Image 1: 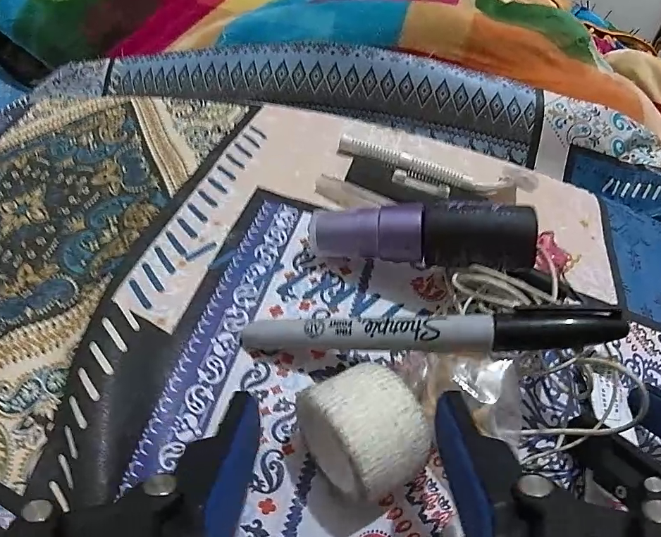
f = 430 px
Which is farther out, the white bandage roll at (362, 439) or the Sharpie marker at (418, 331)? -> As for the white bandage roll at (362, 439) and the Sharpie marker at (418, 331), the farther away is the Sharpie marker.
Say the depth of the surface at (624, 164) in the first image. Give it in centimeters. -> The distance between the camera and the surface at (624, 164) in the first image comes out to 27.7 centimeters.
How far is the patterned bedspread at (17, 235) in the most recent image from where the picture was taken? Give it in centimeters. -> The patterned bedspread at (17, 235) in the most recent image is at a depth of 15.7 centimeters.
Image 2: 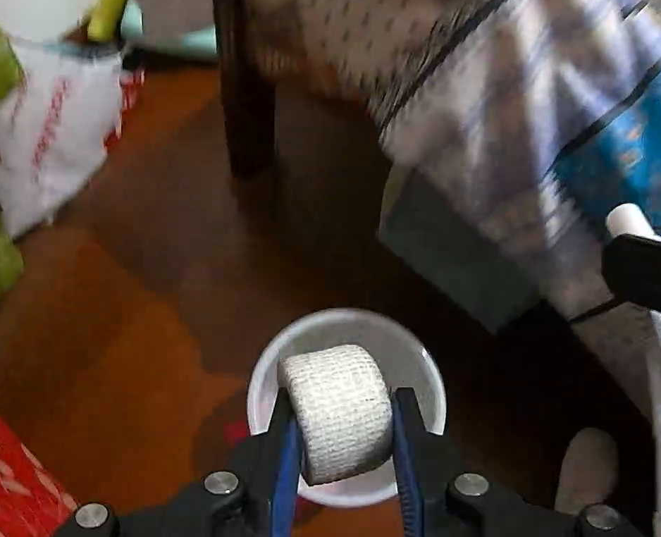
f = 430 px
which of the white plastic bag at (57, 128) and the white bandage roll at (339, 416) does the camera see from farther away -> In this photo, of the white plastic bag at (57, 128) and the white bandage roll at (339, 416), the more distant one is the white plastic bag.
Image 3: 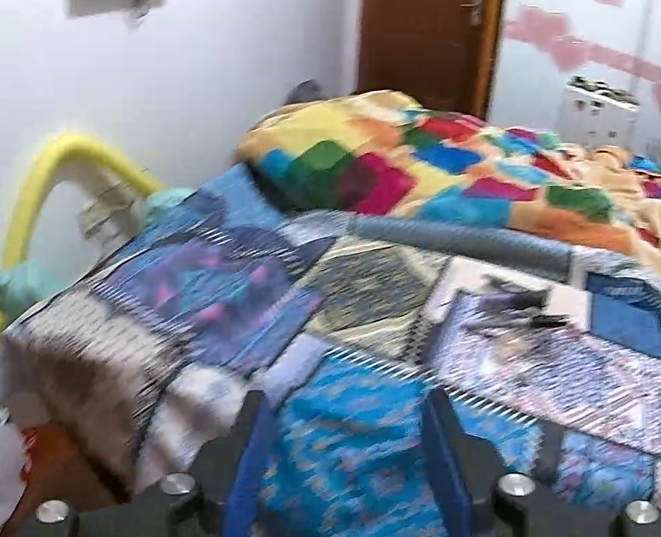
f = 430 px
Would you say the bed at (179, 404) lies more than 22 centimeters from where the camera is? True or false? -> true
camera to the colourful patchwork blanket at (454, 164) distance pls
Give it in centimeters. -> The estimated depth of the colourful patchwork blanket at (454, 164) from the camera is 88.9 centimeters.
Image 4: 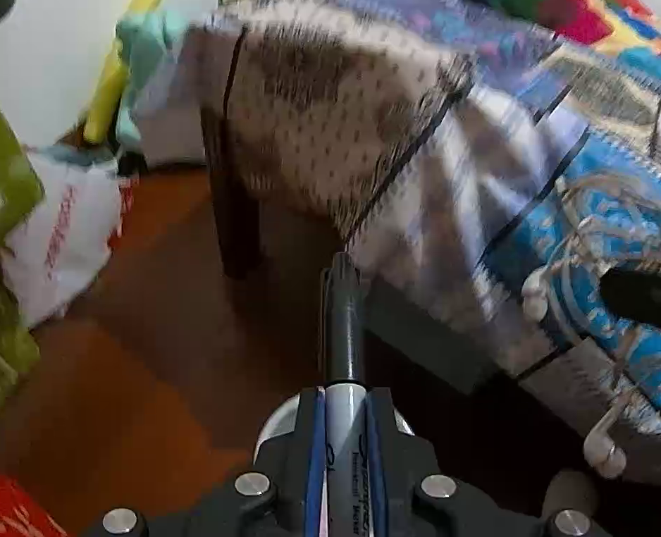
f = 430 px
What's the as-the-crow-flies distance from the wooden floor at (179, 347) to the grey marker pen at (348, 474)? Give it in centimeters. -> The real-world distance between the wooden floor at (179, 347) and the grey marker pen at (348, 474) is approximately 64.3 centimeters.
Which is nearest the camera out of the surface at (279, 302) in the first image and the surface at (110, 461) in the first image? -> Between the surface at (279, 302) in the first image and the surface at (110, 461) in the first image, the lens is nearest to the surface at (110, 461) in the first image.
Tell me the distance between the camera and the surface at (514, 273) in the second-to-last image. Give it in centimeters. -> The surface at (514, 273) in the second-to-last image has a depth from the camera of 58.2 centimeters.
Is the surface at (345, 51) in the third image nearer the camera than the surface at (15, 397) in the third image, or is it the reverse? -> Comparing the surface at (345, 51) in the third image with the surface at (15, 397) in the third image, the nearer to the camera is the surface at (15, 397) in the third image.
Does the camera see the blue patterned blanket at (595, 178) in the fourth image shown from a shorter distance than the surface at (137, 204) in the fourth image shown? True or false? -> true
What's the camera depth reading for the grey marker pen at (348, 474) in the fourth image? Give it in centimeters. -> Looking through the camera, the grey marker pen at (348, 474) in the fourth image is about 9.5 centimeters away.
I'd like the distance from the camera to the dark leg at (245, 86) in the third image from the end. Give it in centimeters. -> The dark leg at (245, 86) in the third image from the end appears at a camera distance of 47.2 centimeters.
